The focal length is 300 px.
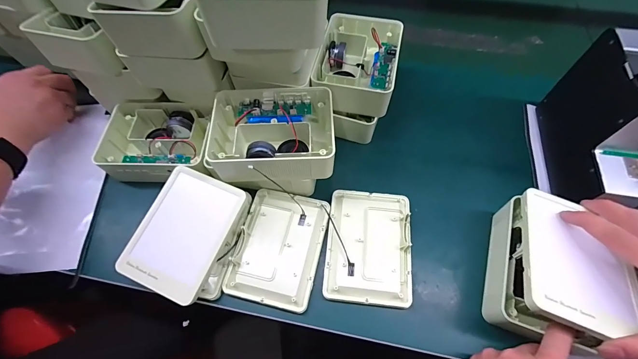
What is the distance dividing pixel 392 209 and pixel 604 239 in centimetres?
19.9

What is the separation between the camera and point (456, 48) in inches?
21.80

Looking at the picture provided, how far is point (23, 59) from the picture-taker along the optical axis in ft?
1.693

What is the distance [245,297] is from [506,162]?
390 mm

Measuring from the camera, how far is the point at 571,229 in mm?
307

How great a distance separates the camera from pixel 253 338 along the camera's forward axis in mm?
1046

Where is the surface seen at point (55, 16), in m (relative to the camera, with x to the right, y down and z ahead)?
(-0.325, -0.201, 0.371)

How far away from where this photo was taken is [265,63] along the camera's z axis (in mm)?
313

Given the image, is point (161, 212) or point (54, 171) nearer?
point (161, 212)

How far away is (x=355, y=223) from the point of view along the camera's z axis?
0.370 metres

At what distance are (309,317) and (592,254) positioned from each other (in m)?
0.293

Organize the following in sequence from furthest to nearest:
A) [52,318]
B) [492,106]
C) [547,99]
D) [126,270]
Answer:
[52,318] → [492,106] → [547,99] → [126,270]

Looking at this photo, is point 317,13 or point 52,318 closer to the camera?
point 317,13

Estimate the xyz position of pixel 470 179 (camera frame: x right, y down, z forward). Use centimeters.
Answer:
(20.8, 0.0, 41.2)

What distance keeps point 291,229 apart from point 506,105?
0.389 metres

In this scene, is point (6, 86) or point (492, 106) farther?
point (492, 106)

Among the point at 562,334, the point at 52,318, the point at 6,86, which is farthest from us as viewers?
the point at 52,318

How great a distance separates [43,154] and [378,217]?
0.479 metres

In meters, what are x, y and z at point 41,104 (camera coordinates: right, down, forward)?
(-0.358, -0.096, 0.389)

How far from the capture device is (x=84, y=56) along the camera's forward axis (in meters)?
0.352

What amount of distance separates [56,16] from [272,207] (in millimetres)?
356

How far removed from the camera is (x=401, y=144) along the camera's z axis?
44.1 centimetres

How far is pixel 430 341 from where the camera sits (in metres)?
0.318
